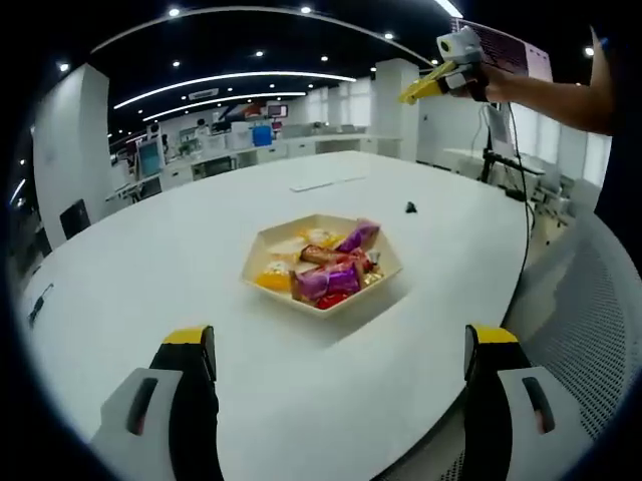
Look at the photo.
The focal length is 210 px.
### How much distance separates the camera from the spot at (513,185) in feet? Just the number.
3.3

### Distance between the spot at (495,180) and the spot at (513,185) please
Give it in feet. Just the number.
0.7

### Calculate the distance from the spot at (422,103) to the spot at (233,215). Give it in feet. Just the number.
18.0

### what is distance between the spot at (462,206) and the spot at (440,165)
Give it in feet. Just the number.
15.6

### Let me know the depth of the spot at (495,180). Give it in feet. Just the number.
3.9

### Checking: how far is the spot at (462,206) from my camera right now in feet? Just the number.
1.7

